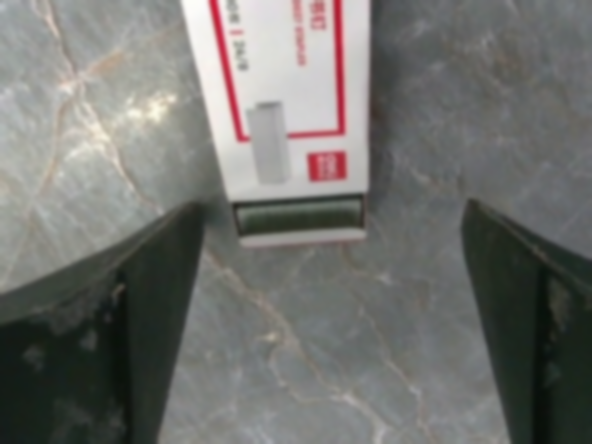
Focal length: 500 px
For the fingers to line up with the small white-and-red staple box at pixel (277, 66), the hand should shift 0.4 inches to the left.
